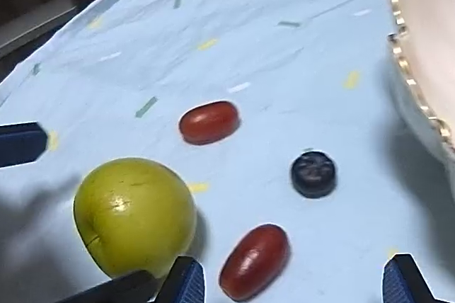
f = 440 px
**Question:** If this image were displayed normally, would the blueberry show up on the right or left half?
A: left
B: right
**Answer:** B: right

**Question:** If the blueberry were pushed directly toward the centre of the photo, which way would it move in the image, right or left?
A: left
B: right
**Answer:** A: left

